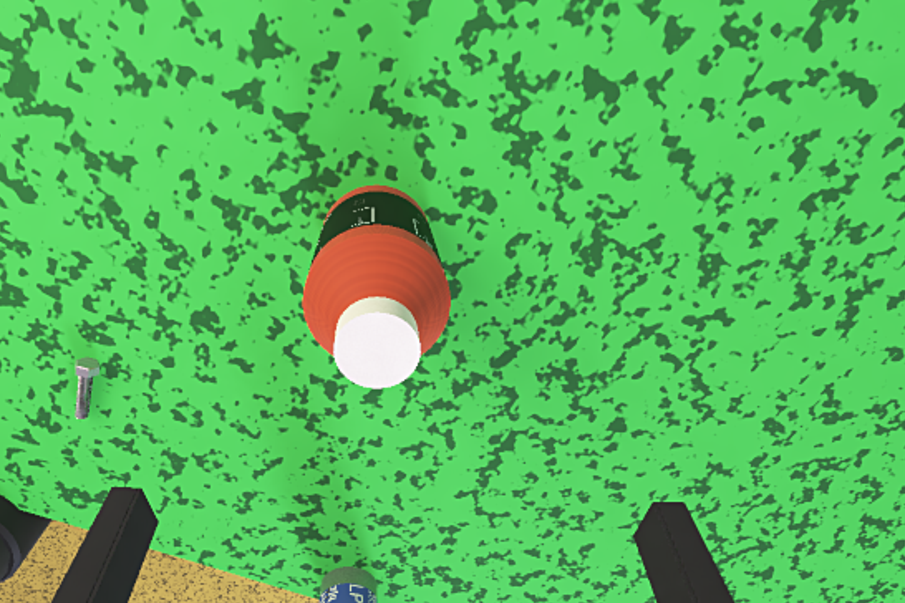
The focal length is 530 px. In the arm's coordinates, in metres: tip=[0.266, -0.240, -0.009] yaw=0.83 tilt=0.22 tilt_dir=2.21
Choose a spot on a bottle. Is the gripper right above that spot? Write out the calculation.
Bottle: at (377, 287)
Spot straight below the gripper: (386, 350)
Offset right in the picture ≈ -0.004 m
Offset up in the picture ≈ 0.016 m
Picture right, in the arm's axes = (cos(yaw), sin(yaw)) = (cos(0.83), sin(0.83)) = (0.675, 0.738)
Picture up, in the arm's axes = (-sin(yaw), cos(yaw)) = (-0.738, 0.675)
Move = offset right · picture right + offset up · picture up = -0.004 · (0.675, 0.738) + 0.016 · (-0.738, 0.675) = (-0.015, 0.008) m
New position = tip + move = (0.266, -0.240) + (-0.015, 0.008) = (0.251, -0.232) m
Distance to move = √((-0.015)² + 0.008²) = 0.017 m
Lined up (within 0.02 m)? 0.017 < 0.02, so yes
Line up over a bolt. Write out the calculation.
Bolt: at (85, 385)
Spot straight below the gripper: (386, 350)
Offset right in the picture ≈ -0.182 m
Offset up in the picture ≈ -0.088 m
Picture right, in the arm's axes = (cos(yaw), sin(yaw)) = (cos(0.83), sin(0.83)) = (0.675, 0.738)
Picture up, in the arm's axes = (-sin(yaw), cos(yaw)) = (-0.738, 0.675)
Move = offset right · picture right + offset up · picture up = -0.182 · (0.675, 0.738) + (-0.088) · (-0.738, 0.675) = (-0.058, -0.194) m
New position = tip + move = (0.266, -0.240) + (-0.058, -0.194) = (0.208, -0.434) m
Distance to move = √((-0.058)² + (-0.194)²) = 0.202 m
Lined up to begin with (within 0.02 m)? 0.202 ≥ 0.02, so no
